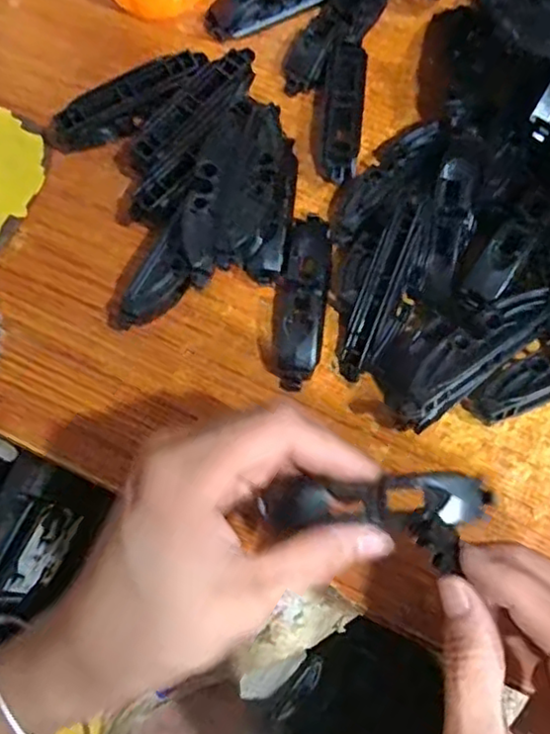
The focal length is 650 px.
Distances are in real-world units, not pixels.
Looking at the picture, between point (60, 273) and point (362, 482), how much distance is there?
0.196m

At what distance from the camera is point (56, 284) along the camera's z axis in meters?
0.334

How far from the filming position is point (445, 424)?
0.924 ft

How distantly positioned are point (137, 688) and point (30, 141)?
283 mm

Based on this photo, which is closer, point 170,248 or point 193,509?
point 193,509

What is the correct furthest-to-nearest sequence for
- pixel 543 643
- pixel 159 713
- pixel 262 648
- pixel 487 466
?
pixel 262 648
pixel 159 713
pixel 487 466
pixel 543 643

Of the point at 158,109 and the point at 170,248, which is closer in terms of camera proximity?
the point at 170,248

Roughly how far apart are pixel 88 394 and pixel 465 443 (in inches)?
6.79

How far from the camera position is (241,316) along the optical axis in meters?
0.314

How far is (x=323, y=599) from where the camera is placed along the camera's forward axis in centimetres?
50.1

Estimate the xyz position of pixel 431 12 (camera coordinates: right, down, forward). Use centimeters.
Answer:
(8.6, -19.0, 36.2)

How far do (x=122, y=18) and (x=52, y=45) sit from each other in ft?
0.131

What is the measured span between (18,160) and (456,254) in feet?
0.743

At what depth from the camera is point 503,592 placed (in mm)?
183

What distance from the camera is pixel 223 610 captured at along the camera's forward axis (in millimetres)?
199

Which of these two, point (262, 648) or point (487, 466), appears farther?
point (262, 648)

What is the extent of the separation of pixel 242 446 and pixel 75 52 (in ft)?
0.923

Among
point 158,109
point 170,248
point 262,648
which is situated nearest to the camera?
point 170,248

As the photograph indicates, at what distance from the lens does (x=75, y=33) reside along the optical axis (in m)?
0.383

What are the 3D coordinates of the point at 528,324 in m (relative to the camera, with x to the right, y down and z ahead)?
(0.102, -0.017, 0.256)

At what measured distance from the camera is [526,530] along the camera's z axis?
0.260 meters

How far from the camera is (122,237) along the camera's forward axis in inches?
13.39

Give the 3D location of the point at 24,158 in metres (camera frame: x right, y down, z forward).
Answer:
(-0.125, -0.103, 0.358)
